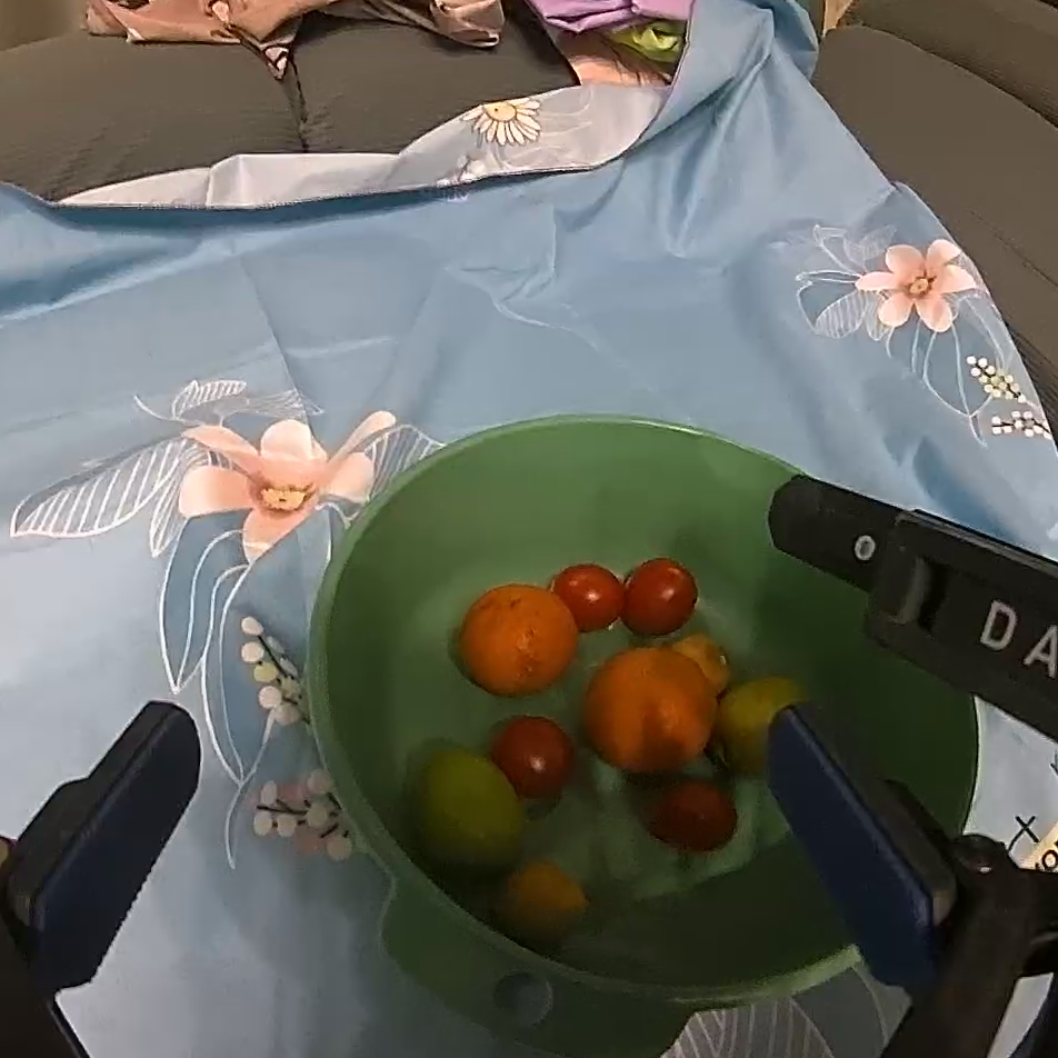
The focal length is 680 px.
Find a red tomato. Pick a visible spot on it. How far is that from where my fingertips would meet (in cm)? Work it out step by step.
Where the fingertips would meet: at (490, 694), depth: about 13.1 cm
Red tomato: at (658, 592), depth: about 26.0 cm
Forward = object depth - fingertip depth = 26.0 - 13.1 = 12.9 cm
Right of the fingertips: about 6.5 cm
Down from the fingertips: about -0.5 cm
Straight-line distance = sqrt(forward^2 + right^2 + down^2) = sqrt(12.9^2 + 6.5^2 + (-0.5)^2) = 14.5 cm
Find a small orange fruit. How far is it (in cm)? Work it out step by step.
Location: (517, 638)
Edge pixels: (458, 640), (577, 640)
Apparent size = 577 - 458 = 119 px
Real size: about 4.2 cm
Distance from the camera = focal length * real size / apparent size = 680 * 4.2 / 119 = 24.0 cm
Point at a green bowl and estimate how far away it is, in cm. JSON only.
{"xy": [677, 934], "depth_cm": 18.1}
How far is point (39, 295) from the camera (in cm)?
41.6
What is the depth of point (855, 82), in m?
0.588
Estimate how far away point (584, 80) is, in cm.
56.2
